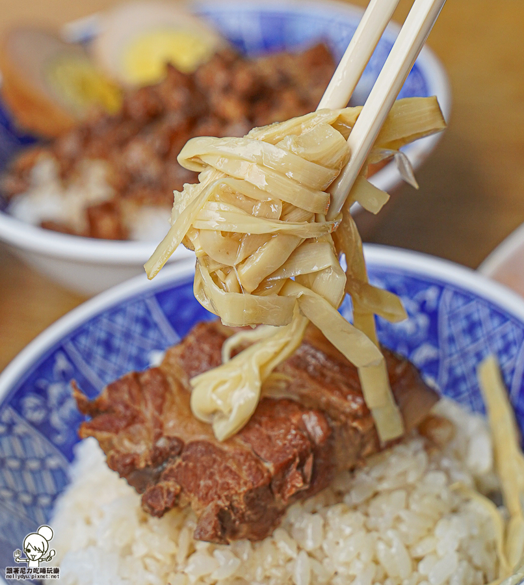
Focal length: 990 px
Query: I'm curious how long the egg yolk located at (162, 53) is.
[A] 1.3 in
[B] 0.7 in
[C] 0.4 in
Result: A
